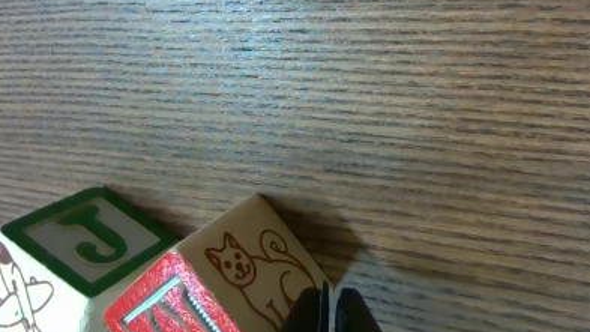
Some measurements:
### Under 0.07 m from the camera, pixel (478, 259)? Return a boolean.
False

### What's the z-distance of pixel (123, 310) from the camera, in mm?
Around 97 mm.

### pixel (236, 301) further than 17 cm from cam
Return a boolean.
False

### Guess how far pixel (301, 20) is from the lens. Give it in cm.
9.8 cm or so.

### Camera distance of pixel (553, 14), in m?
About 0.078 m from the camera.

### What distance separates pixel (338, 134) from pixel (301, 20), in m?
0.025 m

